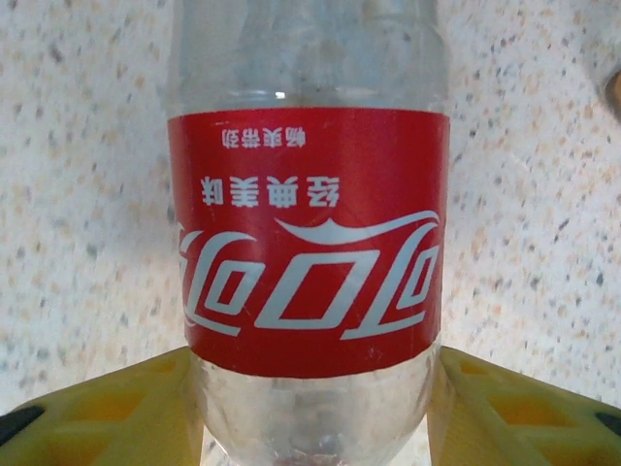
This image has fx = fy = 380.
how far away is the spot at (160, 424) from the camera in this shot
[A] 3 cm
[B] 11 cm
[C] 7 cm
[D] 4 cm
[C] 7 cm
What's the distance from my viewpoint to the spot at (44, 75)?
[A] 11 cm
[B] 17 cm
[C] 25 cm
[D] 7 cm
[A] 11 cm
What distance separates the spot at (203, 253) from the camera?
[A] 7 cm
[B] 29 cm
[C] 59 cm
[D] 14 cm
[A] 7 cm
